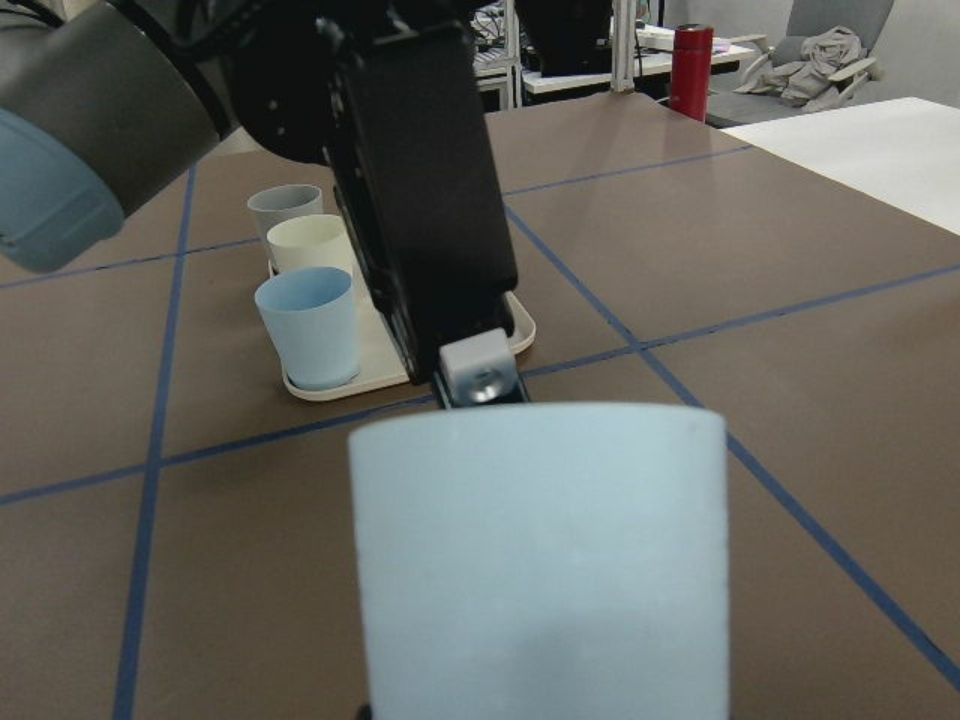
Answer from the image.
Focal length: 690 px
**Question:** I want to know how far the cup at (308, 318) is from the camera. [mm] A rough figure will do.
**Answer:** 522 millimetres

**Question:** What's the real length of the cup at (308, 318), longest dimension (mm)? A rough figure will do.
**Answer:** 100 millimetres

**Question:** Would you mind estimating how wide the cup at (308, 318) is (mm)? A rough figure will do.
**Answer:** 68 millimetres

